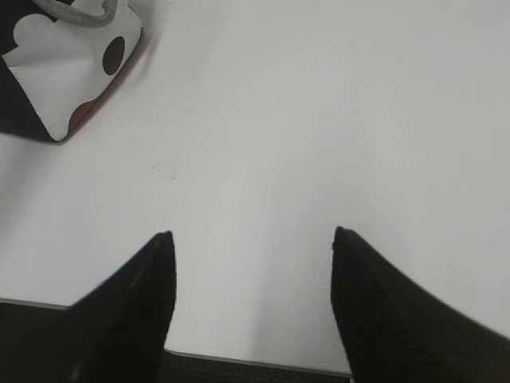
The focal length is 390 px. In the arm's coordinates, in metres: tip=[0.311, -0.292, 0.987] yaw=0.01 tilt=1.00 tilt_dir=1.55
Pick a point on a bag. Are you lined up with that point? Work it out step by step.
Bag: at (64, 48)
Spot straight below the gripper: (236, 364)
Offset right in the image ≈ -0.177 m
Offset up in the image ≈ 0.285 m
Image right, in the arm's axes = (cos(yaw), sin(yaw)) = (cos(0.01), sin(0.01)) = (1.000, 0.010)
Image up, in the arm's axes = (-sin(yaw), cos(yaw)) = (-0.010, 1.000)
Move = offset right × image right + offset up × image up = -0.177 × (1.000, 0.010) + 0.285 × (-0.010, 1.000) = (-0.180, 0.283) m
Goal = tip + move = (0.311, -0.292) + (-0.180, 0.283) = (0.131, -0.009) m
Distance to move = √((-0.180)² + 0.283²) = 0.335 m
Lined up (within 0.02 m)? 0.335 ≥ 0.02, so no
